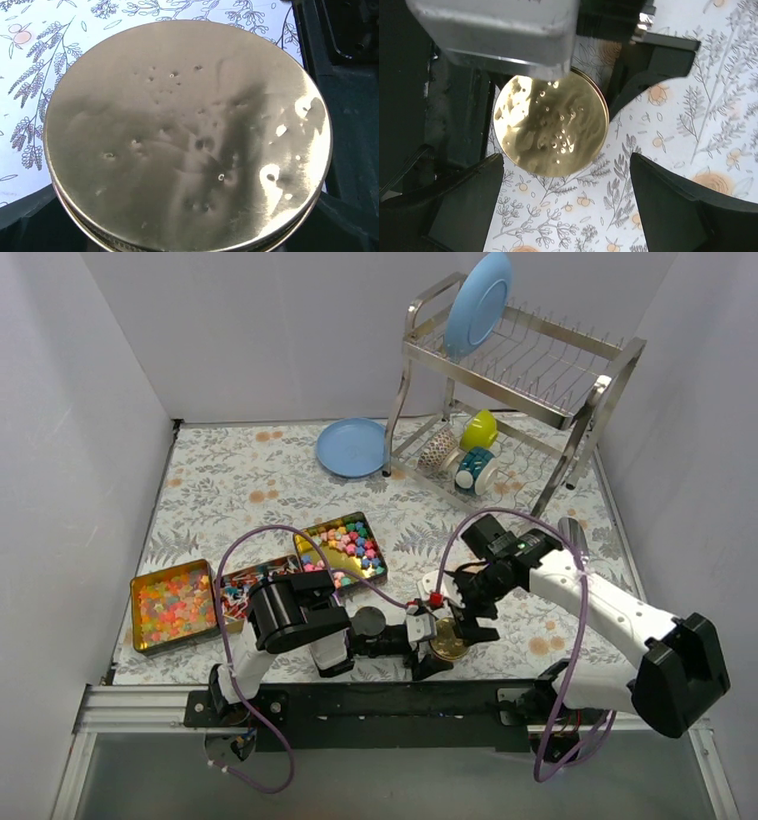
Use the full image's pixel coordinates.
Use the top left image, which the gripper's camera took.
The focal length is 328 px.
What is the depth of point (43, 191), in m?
0.11
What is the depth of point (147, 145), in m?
0.09
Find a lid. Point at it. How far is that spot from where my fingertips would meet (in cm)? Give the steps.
Where the fingertips would meet: at (185, 176), depth ≈ 14.9 cm
Lid: at (187, 134), depth ≈ 9.2 cm
Forward = object depth - fingertip depth = 9.2 - 14.9 = -5.7 cm
Right of the fingertips ≈ 0.1 cm
Down from the fingertips ≈ -1.9 cm
Straight-line distance = √(forward² + right² + down²) = √((-5.7)² + 0.1² + (-1.9)²) = 6.0 cm
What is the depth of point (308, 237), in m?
0.11
